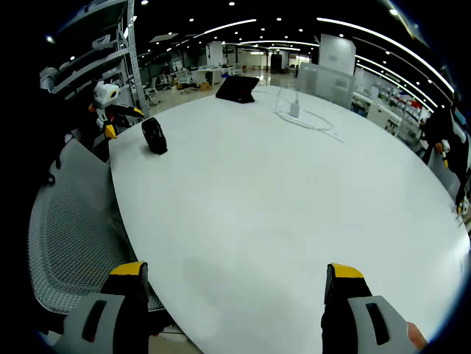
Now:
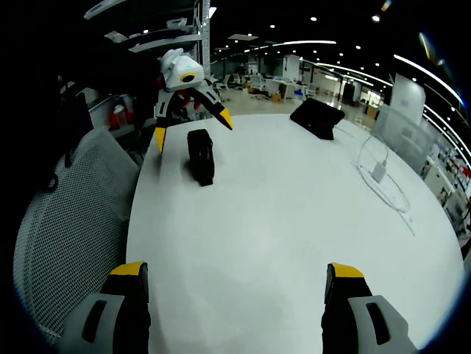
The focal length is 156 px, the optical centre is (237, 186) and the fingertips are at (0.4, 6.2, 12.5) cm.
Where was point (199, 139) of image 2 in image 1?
[151, 123]
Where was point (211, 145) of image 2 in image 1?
[160, 125]
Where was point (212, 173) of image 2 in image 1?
[165, 144]
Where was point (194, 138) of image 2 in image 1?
[146, 125]
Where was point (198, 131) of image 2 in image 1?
[148, 120]
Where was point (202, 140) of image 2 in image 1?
[153, 124]
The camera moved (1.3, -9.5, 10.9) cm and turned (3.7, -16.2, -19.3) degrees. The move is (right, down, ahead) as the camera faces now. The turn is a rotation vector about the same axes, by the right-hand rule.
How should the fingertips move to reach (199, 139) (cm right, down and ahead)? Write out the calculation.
Match in image 1: (151, 123)
Lens distortion: too large to triangulate
Depth by eye ~ 29.2 cm
Right of the camera ~ -7.4 cm
Down from the camera ~ -9.4 cm
From the fingertips = (right, down, depth) - fingertips = (-7.4, -9.4, 29.2) - (0.4, 6.2, 12.5) = (-7.8, -15.6, 16.7) cm
Would the fingertips close on that exact spot? no
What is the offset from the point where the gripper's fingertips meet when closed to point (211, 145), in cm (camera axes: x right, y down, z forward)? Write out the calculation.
Match in image 1: (160, 125)
Lens distortion: too large to triangulate
Depth by eye ~ 30.7 cm
Right of the camera ~ -5.2 cm
Down from the camera ~ -8.4 cm
From the fingertips = (right, down, depth) - fingertips = (-5.2, -8.4, 30.7) - (0.4, 6.2, 12.5) = (-5.6, -14.6, 18.2) cm
Would the fingertips close on that exact spot? no
